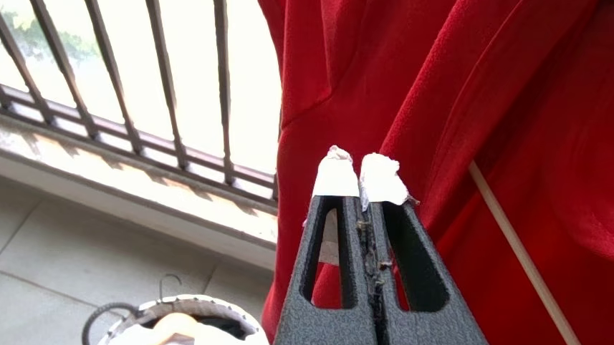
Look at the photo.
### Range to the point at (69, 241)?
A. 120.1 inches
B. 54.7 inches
B.

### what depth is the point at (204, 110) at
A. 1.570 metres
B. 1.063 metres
B.

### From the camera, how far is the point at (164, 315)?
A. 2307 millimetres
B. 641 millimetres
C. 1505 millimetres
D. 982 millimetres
D.

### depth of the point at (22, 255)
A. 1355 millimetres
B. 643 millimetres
A.

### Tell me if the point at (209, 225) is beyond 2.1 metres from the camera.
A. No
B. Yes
A.

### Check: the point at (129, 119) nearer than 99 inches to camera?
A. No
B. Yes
B.

